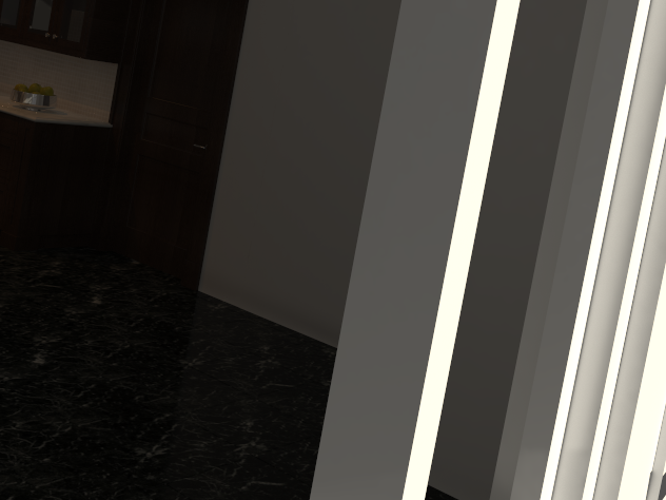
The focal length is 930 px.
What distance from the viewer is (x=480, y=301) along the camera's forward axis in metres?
3.74

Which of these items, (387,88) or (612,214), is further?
(612,214)

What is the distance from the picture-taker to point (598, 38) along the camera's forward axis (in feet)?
6.32

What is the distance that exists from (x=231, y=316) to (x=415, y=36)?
4.64 metres

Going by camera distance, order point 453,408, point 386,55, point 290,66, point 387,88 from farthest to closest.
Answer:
point 290,66, point 386,55, point 453,408, point 387,88

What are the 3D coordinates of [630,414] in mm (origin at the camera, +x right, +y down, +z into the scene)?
(616, 338, 1941)

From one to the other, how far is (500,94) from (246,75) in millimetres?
4823

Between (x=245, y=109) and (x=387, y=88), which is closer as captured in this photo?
(x=387, y=88)

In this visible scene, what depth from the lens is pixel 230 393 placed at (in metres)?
4.56

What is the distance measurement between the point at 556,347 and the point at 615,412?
0.69 feet

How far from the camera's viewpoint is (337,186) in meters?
5.50

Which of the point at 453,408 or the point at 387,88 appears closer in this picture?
the point at 387,88

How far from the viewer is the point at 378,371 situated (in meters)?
1.34

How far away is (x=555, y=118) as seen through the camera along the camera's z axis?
11.4 ft

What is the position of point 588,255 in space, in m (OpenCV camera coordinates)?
(0.51, 0.01, 1.84)

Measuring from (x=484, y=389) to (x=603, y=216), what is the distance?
199 cm

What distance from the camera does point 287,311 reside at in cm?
578

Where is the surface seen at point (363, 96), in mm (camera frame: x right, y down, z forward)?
(172, -887, 5350)

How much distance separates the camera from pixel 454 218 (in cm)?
125

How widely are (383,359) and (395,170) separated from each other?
265mm

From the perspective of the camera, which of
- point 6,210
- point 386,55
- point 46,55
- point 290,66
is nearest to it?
point 386,55

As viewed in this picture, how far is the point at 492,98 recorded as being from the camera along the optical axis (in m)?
1.25

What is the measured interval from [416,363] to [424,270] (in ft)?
0.42
